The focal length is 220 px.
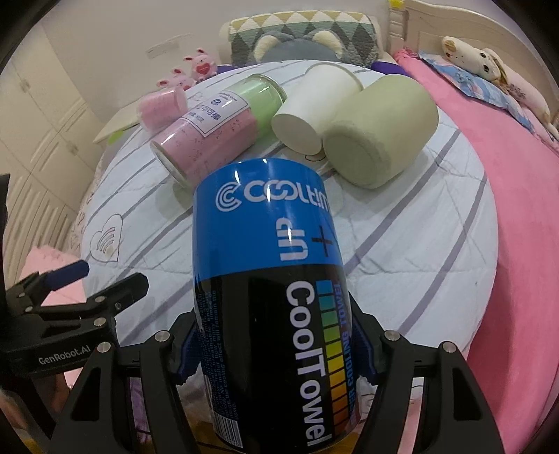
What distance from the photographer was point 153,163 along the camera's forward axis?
0.233 m

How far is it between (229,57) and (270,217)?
1083mm

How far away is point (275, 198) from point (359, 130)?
88 mm

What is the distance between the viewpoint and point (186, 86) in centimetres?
52.0

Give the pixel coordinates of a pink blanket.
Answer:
[516,209]

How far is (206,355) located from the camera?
73mm

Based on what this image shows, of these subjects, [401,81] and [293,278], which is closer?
[293,278]

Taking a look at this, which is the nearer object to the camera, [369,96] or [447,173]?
[369,96]

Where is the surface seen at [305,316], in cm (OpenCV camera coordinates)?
(1.0, 2.5, 6.7)

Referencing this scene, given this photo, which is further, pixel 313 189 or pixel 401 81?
pixel 401 81

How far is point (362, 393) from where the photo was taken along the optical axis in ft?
0.334

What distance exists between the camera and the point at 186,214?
184mm

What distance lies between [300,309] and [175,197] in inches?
7.08

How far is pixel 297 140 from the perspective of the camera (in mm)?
180

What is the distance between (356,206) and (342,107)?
0.081 m

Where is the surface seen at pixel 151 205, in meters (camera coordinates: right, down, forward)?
(-0.130, -0.035, 0.198)

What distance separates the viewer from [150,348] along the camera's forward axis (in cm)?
6.5

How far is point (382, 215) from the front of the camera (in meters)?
0.151
